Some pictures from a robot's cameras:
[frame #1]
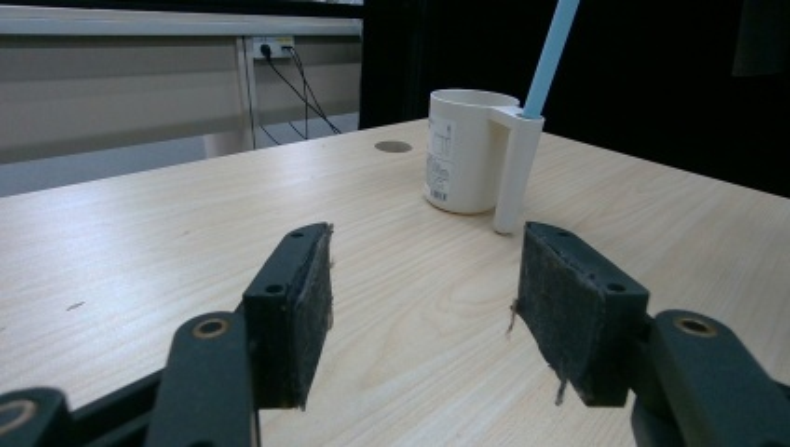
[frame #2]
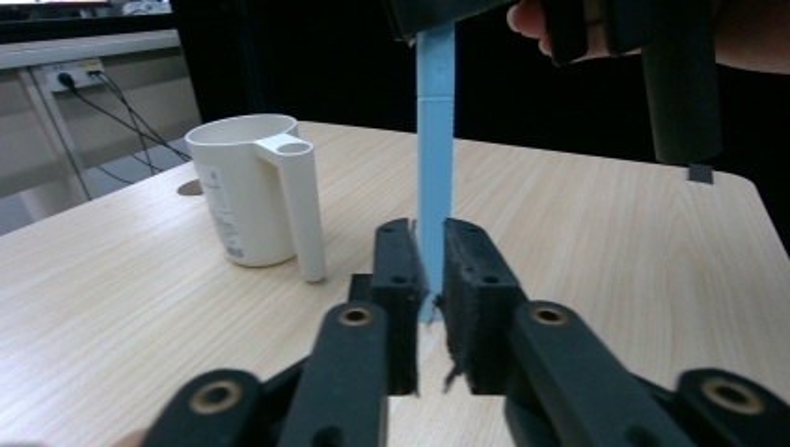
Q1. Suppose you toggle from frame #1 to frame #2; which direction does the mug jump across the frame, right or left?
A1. left

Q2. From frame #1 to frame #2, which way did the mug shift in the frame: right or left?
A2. left

